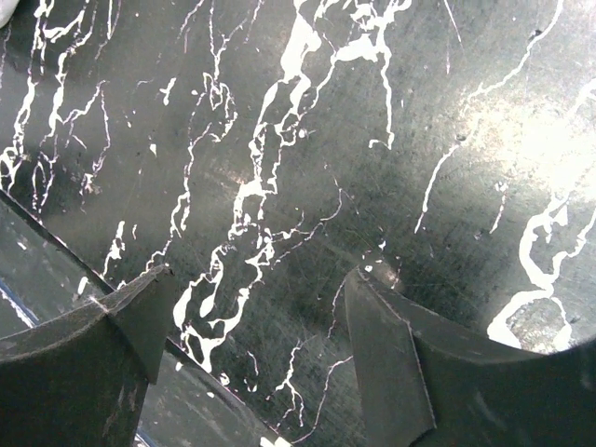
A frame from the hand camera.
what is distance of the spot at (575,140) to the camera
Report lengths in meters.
roughly 0.155 meters
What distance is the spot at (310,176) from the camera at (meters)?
roughly 0.199 meters
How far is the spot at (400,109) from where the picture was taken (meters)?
roughly 0.180 meters
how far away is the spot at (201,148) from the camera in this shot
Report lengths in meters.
roughly 0.225 meters
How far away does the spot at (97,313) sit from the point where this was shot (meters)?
roughly 0.093 meters
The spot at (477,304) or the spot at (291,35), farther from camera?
the spot at (291,35)
